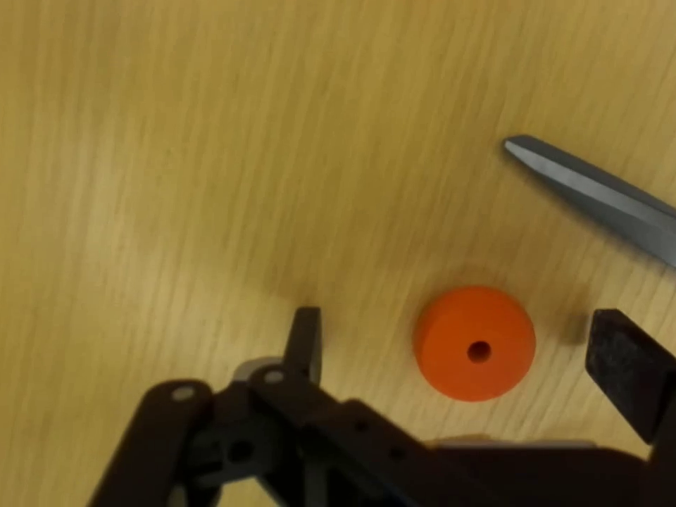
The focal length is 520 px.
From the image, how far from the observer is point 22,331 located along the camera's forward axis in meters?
0.163

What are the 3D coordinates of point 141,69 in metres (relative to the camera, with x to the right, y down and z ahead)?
(-0.051, -0.049, 0.139)

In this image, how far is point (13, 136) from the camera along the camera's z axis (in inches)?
5.69

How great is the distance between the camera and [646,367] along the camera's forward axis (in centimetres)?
12.6

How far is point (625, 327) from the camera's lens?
0.454 ft

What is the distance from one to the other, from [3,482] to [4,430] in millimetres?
22

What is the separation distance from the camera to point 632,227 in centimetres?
14.5

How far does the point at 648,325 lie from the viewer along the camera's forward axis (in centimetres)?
16.2

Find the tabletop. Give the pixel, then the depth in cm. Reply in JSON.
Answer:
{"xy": [153, 176], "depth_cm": 14.8}

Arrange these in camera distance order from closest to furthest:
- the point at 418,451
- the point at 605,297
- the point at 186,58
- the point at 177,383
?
the point at 418,451 < the point at 177,383 < the point at 186,58 < the point at 605,297

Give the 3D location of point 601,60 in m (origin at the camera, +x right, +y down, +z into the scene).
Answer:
(0.071, -0.052, 0.136)

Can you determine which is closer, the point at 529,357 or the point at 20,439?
the point at 529,357

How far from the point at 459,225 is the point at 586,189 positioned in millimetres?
36

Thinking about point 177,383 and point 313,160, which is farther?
point 313,160

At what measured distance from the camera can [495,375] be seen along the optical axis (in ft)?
0.512

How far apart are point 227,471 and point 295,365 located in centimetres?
2.7

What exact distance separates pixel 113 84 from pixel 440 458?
12.3cm

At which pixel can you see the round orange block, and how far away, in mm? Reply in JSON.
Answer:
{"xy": [474, 334], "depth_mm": 152}

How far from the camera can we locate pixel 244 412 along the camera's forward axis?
0.112 metres
